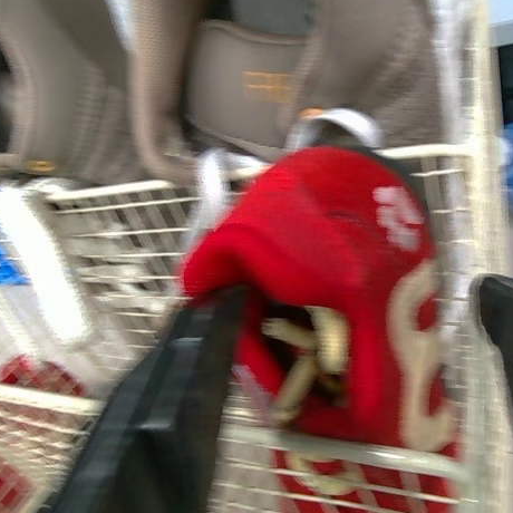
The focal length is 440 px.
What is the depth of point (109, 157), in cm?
18.2
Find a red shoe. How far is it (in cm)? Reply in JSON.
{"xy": [328, 234], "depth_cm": 9.3}
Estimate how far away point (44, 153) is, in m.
0.17
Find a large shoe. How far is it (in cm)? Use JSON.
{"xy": [239, 56], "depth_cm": 13.9}
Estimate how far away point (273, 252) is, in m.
0.09
